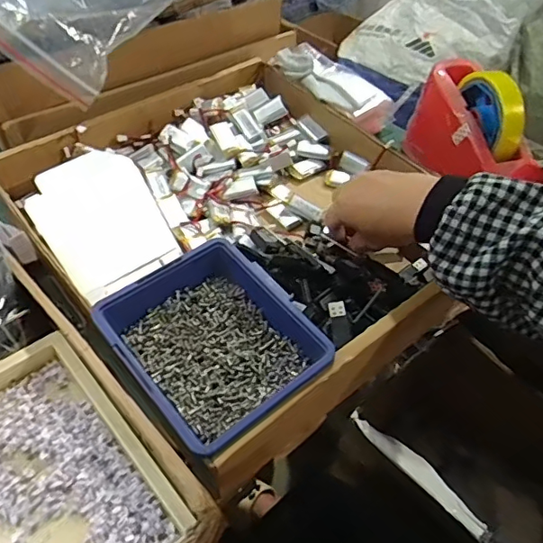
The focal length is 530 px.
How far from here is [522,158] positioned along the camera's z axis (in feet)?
1.68

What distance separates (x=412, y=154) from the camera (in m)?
0.61

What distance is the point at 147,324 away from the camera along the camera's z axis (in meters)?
0.41

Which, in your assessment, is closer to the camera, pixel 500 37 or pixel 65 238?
pixel 65 238

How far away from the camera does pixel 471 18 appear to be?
1.28 metres

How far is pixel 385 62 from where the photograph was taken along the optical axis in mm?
1289

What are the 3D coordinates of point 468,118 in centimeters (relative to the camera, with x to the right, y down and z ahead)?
(19.5, -15.1, 52.4)

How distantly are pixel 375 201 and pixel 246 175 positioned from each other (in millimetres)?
178

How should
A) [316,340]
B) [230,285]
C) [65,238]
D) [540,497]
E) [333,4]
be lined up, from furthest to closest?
[333,4] → [540,497] → [65,238] → [230,285] → [316,340]

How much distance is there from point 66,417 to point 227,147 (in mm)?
317

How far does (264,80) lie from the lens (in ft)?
2.17

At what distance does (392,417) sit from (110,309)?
0.80 m

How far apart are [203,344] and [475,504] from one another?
2.653 feet

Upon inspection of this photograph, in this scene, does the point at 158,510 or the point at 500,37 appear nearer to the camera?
the point at 158,510

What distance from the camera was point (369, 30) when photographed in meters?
1.36

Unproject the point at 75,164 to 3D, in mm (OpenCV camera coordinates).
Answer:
(-193, -106, 529)

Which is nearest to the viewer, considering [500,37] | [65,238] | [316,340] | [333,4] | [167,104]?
[316,340]

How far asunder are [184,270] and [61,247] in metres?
0.12

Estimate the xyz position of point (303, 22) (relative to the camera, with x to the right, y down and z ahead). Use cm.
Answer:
(10.9, -84.0, 179.4)

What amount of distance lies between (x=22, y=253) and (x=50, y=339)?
112 mm

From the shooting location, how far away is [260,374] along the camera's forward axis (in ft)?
1.30

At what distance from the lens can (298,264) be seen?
453 mm

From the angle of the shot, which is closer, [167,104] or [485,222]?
[485,222]
